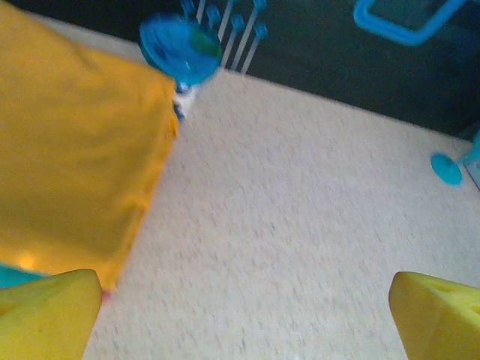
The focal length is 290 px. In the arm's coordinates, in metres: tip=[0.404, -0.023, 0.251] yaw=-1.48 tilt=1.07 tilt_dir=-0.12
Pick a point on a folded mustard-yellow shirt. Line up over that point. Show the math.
Folded mustard-yellow shirt: pixel (68, 150)
Going straight down, the gripper lands at: (159, 335)
Error right in the image ≈ -0.102 m
Error up in the image ≈ 0.121 m
Image right, in the arm's axes = (cos(yaw), sin(yaw)) = (cos(-1.48), sin(-1.48)) = (0.091, -0.996)
Image up, in the arm's axes = (-sin(yaw), cos(yaw)) = (0.996, 0.091)
Move = error right × image right + error up × image up = -0.102 × (0.091, -0.996) + 0.121 × (0.996, 0.091) = (0.111, 0.113) m
New position = tip + move = (0.404, -0.023) + (0.111, 0.113) = (0.515, 0.090) m
Distance to move = √(0.111² + 0.113²) = 0.158 m
Lined up before the move (within 0.02 m)? 0.158 ≥ 0.02, so no
